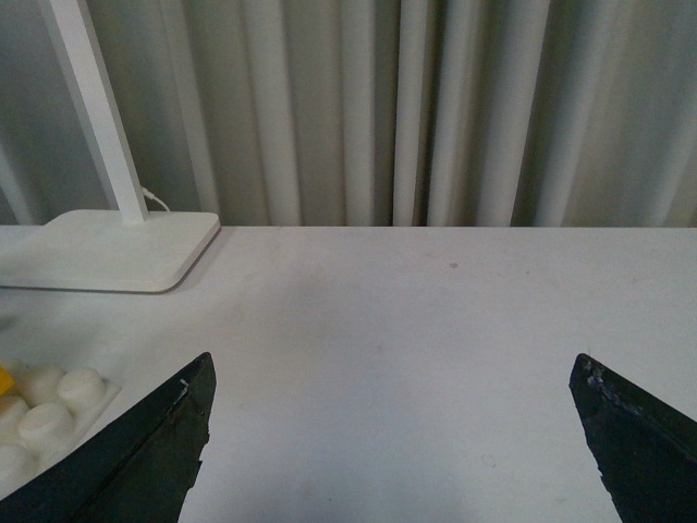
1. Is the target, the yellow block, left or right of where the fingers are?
That's left.
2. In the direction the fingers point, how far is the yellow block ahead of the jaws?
4.7 inches ahead.
